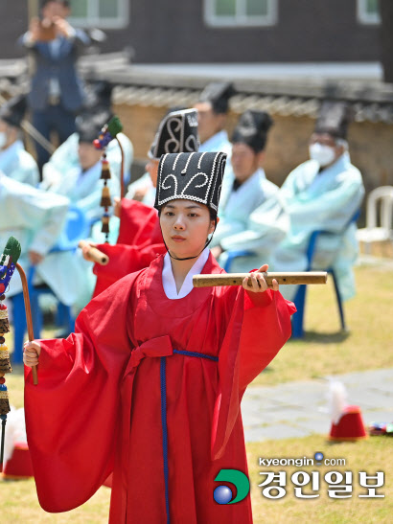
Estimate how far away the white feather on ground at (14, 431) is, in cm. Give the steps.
Edges: (12, 407), (9, 458)
Physical span ≈ 24.8 cm
Apparent span = sqrt((12 - 9)^2 + (458 - 407)^2) = 51 px
Focal length ≈ 2410 px
Distance from the camera = focal length * physical span / apparent span = 2410 * 24.8 / 51 = 1171.9 cm
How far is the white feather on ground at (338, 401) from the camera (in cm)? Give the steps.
Edges: (333, 379), (337, 423)
Physical span ≈ 23.0 cm
Apparent span = sqrt((337 - 333)^2 + (423 - 379)^2) = 44 px
Distance from the camera = focal length * physical span / apparent span = 2410 * 23.0 / 44 = 1259.8 cm
